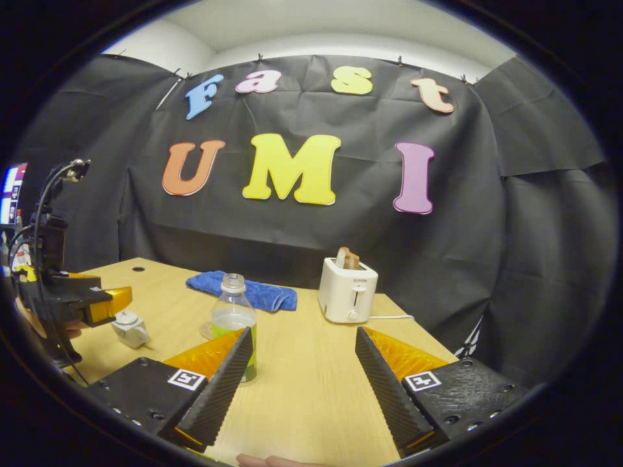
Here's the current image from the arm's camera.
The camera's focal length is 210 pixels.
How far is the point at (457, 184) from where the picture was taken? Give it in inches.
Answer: I'd say 22.7 in.
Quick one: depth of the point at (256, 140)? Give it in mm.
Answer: Depth: 722 mm.
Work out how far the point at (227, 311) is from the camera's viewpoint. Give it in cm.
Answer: Looks like 22.5 cm.
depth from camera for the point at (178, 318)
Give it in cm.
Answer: Roughly 38.7 cm.
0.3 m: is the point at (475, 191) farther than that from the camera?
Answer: Yep.
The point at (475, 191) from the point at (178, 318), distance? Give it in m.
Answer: About 1.004 m, straight-line.
